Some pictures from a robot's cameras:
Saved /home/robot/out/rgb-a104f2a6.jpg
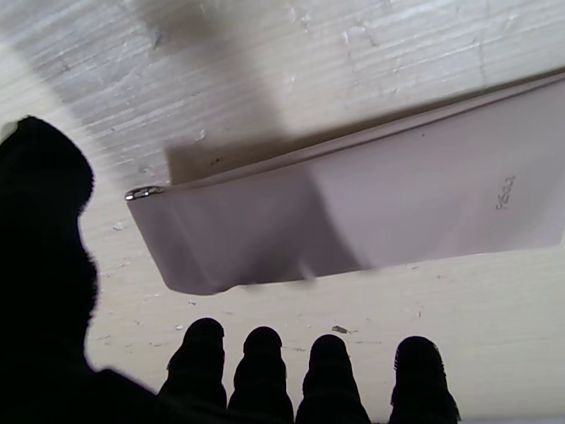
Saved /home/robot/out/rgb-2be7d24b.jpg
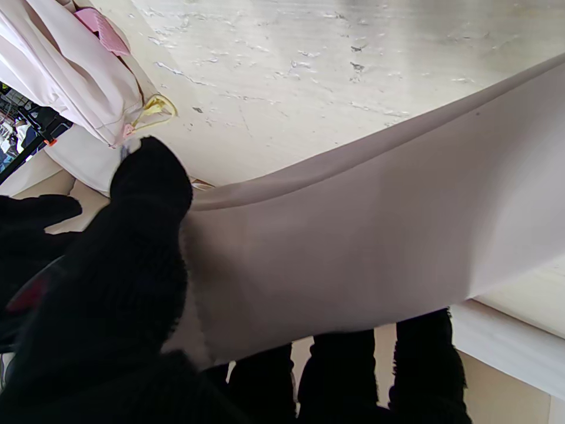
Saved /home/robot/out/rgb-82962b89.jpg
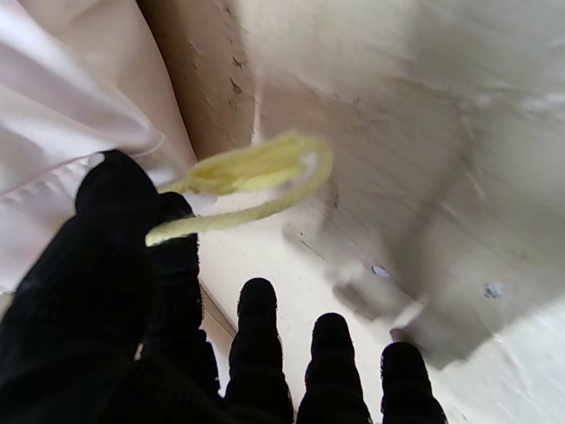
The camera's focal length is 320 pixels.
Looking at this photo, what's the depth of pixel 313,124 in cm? 13.4 centimeters
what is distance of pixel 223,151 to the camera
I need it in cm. 21.2 centimeters
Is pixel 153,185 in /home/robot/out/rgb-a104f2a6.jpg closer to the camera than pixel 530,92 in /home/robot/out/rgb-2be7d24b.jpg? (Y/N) N
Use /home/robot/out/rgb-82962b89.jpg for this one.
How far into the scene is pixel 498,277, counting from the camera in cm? 10.1 centimeters
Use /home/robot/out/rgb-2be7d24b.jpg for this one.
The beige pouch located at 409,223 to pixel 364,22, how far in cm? 14.4 centimeters
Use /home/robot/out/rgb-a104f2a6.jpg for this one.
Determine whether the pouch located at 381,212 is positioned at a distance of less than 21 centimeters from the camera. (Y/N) Y
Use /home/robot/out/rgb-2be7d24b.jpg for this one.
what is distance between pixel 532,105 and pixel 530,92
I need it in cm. 0.4 centimeters
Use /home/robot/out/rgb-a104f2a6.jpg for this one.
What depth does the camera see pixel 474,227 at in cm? 14.1 centimeters
